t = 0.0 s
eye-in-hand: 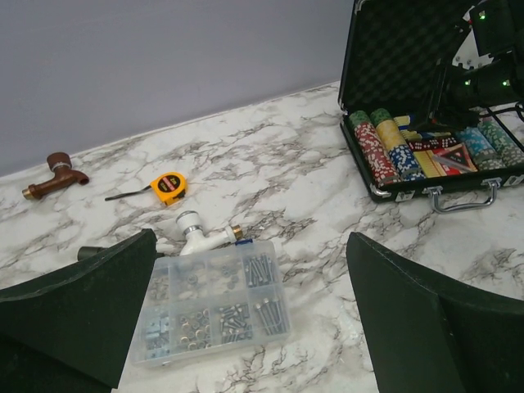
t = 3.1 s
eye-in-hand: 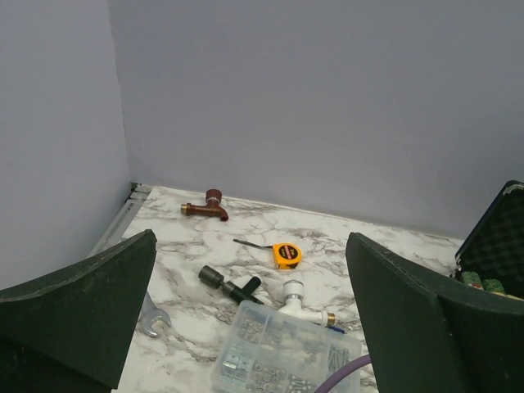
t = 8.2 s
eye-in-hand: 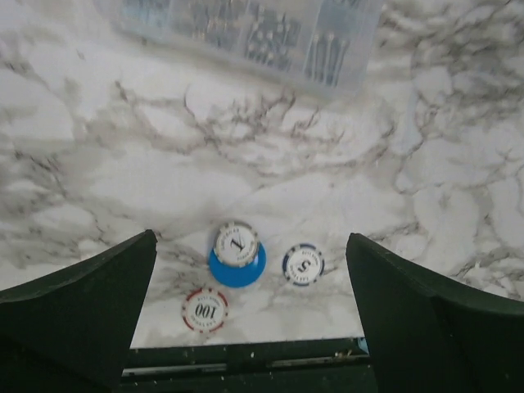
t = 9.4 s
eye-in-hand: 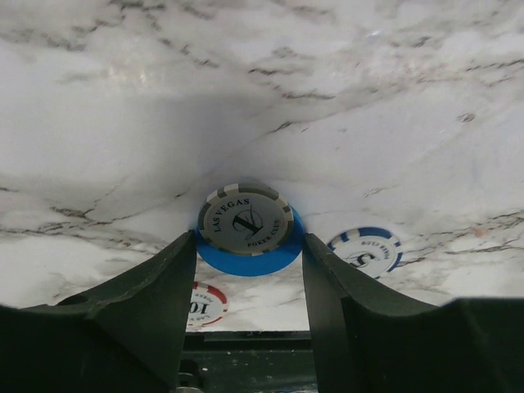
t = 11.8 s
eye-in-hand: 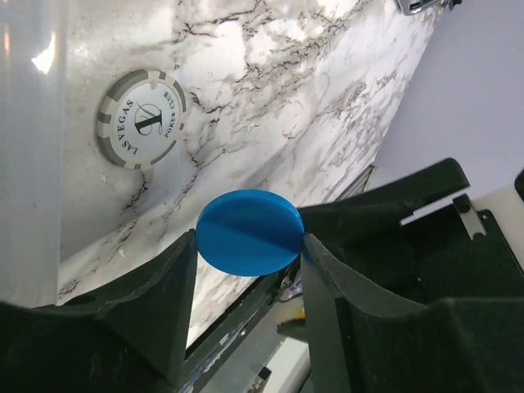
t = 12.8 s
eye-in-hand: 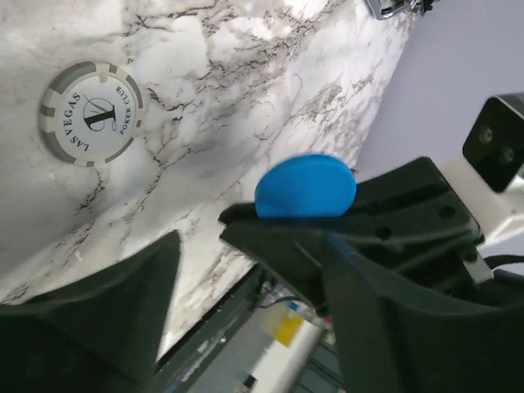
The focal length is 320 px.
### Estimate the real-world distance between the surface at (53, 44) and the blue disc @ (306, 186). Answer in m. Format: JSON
{"result_m": 0.109}

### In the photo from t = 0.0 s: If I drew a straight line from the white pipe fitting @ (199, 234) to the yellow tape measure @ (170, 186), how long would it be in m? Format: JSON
{"result_m": 0.119}

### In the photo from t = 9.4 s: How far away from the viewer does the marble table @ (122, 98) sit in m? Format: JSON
{"result_m": 0.108}

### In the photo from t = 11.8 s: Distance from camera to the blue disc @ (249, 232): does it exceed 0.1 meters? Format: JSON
{"result": true}

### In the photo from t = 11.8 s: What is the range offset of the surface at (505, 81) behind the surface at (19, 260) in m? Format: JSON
{"result_m": 0.434}

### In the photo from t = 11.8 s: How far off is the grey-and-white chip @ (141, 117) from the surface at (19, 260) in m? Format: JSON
{"result_m": 0.066}

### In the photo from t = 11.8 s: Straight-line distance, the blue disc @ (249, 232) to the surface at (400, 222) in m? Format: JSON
{"result_m": 0.117}

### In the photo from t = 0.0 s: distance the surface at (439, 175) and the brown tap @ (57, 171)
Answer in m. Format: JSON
{"result_m": 0.683}

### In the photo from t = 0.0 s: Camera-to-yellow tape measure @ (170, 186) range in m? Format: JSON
{"result_m": 0.563}

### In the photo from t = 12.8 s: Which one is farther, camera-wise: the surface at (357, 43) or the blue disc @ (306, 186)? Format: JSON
{"result": "surface at (357, 43)"}

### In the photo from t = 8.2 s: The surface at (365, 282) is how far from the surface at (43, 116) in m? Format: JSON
{"result_m": 0.260}

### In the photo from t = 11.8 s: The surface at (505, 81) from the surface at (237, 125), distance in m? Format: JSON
{"result_m": 0.583}

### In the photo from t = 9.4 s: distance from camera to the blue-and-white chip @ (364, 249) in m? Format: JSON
{"result_m": 0.157}

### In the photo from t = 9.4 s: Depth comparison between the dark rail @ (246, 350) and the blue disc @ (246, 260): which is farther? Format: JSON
{"result": "dark rail"}

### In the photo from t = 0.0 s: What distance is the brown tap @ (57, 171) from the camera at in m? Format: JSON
{"result_m": 0.586}

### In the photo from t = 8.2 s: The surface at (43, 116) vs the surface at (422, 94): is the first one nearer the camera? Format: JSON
{"result": true}

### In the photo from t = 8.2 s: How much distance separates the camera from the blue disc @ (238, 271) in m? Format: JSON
{"result_m": 0.282}

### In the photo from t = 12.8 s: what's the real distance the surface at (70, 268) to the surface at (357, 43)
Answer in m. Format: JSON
{"result_m": 0.339}

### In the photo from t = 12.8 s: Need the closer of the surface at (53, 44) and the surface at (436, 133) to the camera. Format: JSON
{"result": "surface at (53, 44)"}

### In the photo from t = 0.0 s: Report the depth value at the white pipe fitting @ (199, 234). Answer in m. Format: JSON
{"result_m": 0.499}

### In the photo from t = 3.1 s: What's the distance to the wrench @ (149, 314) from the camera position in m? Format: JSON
{"result_m": 0.520}

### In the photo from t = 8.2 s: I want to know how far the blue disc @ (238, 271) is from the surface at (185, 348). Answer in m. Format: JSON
{"result_m": 0.085}

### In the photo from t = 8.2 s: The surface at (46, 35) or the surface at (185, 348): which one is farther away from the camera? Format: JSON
{"result": "surface at (185, 348)"}

